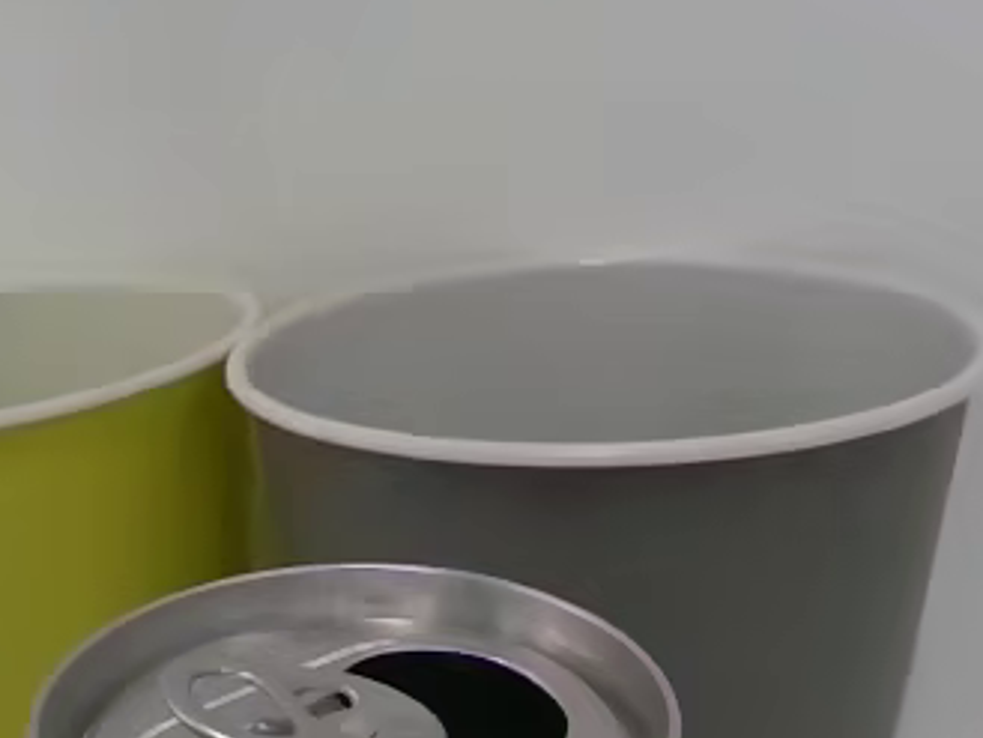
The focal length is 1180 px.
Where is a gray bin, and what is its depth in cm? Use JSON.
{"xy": [769, 494], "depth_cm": 24.4}
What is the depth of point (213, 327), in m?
0.426
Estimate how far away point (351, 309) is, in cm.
39.7
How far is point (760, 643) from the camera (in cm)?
26.8
